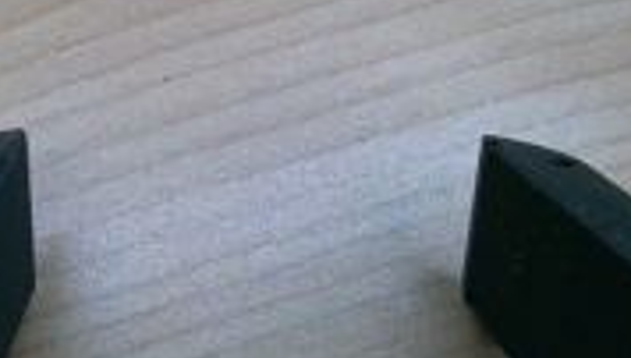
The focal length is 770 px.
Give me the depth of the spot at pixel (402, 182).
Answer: 12.2 centimetres
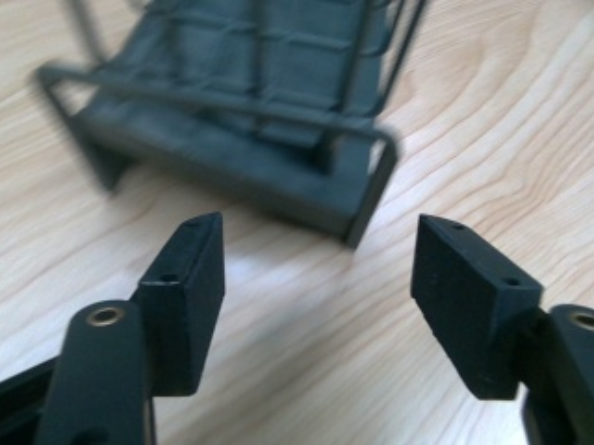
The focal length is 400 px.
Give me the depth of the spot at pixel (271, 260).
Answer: 14.1 centimetres
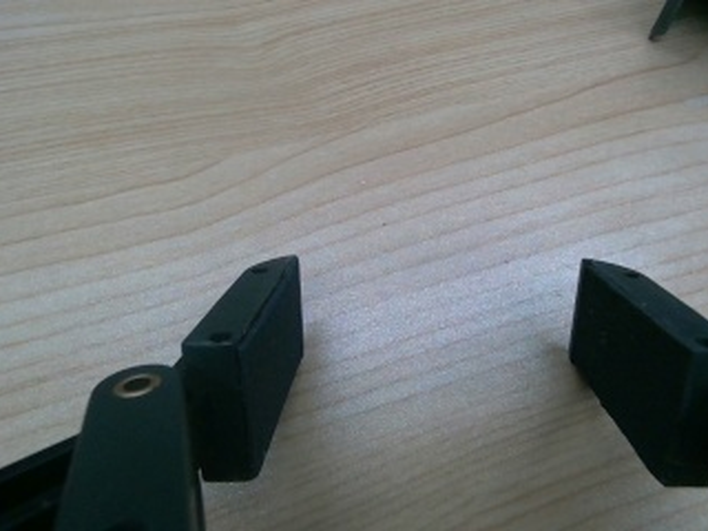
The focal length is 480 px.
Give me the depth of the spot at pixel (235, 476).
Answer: 7.0 centimetres
